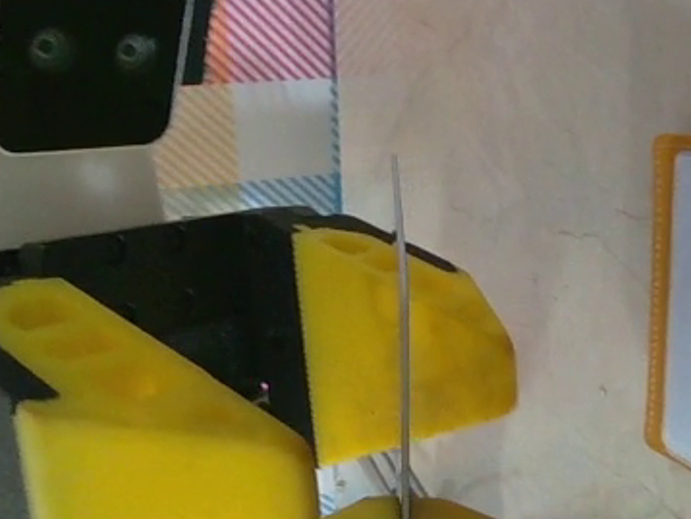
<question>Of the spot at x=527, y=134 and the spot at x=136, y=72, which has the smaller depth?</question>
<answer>The spot at x=136, y=72.</answer>
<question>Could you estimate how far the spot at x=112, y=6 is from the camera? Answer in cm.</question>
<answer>15.5 centimeters.</answer>
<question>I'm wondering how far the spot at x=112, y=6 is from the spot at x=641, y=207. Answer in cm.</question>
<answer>17.8 centimeters.</answer>
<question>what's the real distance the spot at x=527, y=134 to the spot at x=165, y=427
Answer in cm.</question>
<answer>25.2 centimeters.</answer>
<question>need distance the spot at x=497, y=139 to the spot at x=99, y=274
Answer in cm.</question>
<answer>22.8 centimeters.</answer>
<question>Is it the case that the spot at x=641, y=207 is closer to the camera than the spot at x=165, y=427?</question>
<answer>No.</answer>
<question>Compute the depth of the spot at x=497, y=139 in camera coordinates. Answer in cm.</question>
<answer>34.7 centimeters.</answer>
